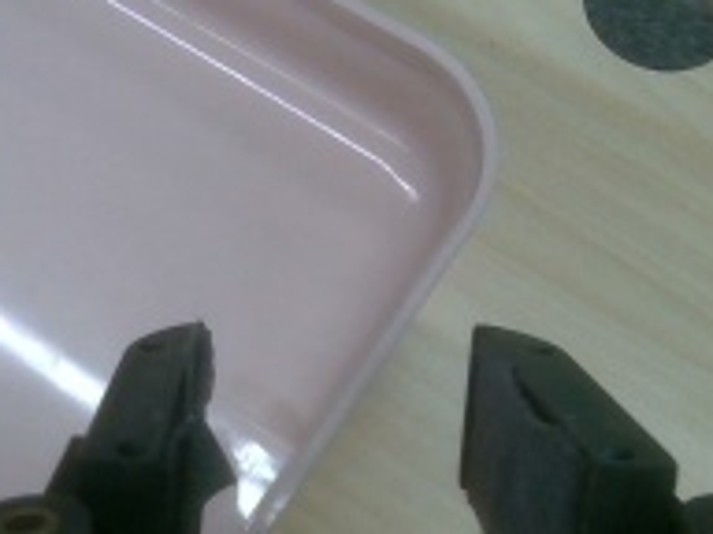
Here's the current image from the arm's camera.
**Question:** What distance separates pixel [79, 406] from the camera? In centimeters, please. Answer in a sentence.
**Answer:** Pixel [79, 406] sits 22.8 centimeters from the camera.

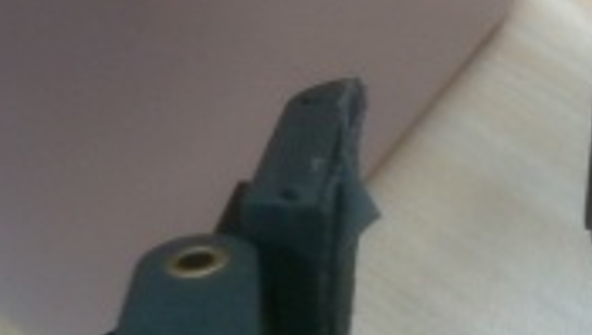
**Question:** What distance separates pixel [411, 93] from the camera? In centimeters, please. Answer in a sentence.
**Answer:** Pixel [411, 93] sits 16.9 centimeters from the camera.

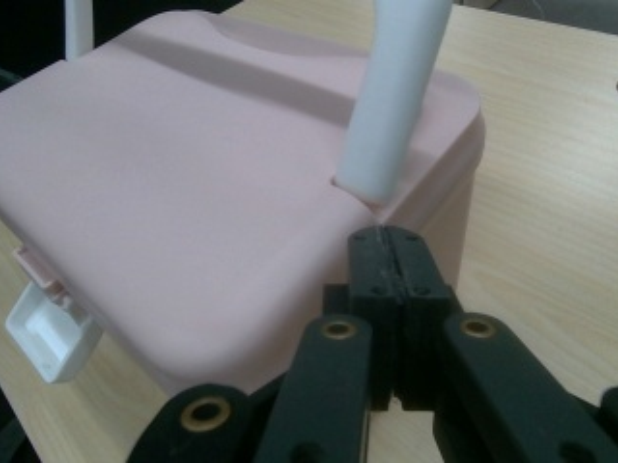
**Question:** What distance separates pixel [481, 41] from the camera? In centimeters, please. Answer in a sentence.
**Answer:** Pixel [481, 41] sits 43.9 centimeters from the camera.

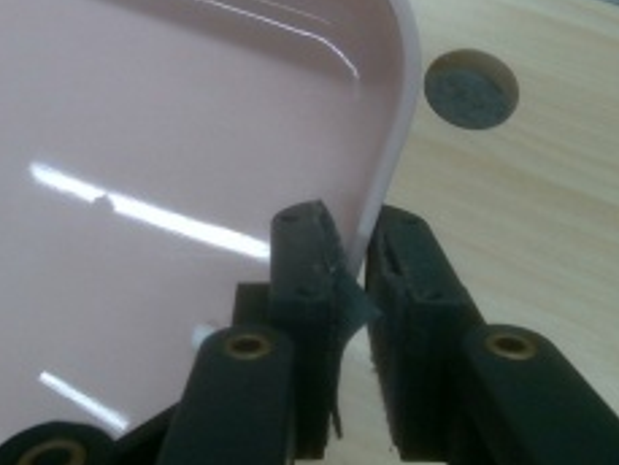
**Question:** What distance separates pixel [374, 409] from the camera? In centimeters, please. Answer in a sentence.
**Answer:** Pixel [374, 409] sits 25.2 centimeters from the camera.

